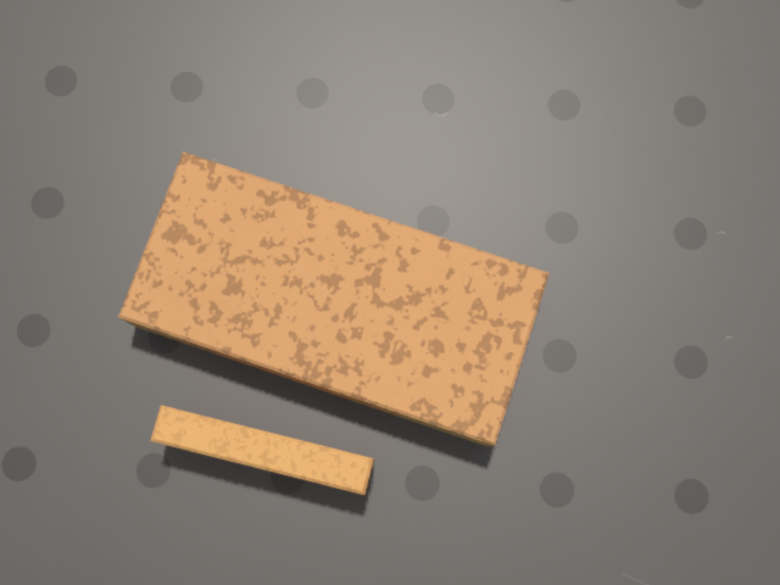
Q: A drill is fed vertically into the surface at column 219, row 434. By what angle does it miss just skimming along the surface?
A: about 90 deg
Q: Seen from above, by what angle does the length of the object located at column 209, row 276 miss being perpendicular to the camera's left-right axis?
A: about 74 deg
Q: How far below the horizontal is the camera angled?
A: about 80 deg
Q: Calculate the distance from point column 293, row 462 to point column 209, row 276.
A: about 5 cm
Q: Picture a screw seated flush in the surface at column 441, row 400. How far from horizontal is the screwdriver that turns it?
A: about 90 deg
